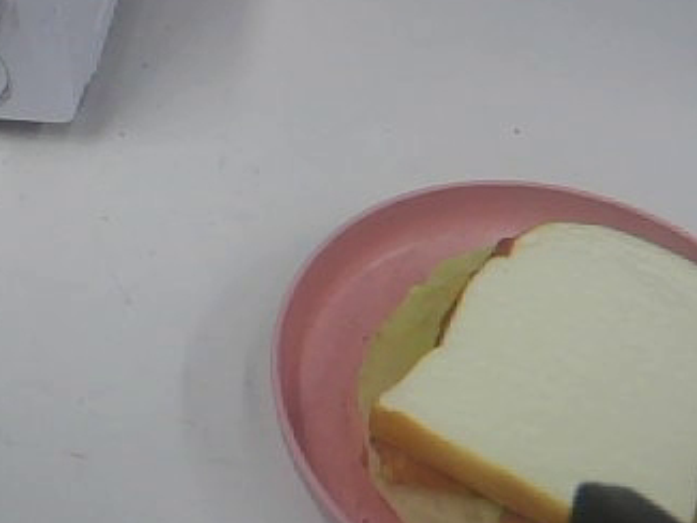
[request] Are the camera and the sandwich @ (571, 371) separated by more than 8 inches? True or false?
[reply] True
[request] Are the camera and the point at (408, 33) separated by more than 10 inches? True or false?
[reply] True
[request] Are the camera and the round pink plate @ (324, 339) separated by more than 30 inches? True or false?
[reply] False
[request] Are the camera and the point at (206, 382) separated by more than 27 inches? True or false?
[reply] False
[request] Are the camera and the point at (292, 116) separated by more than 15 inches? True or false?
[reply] True
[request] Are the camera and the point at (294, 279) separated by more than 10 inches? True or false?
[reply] True
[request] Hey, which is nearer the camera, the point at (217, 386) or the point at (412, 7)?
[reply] The point at (217, 386)
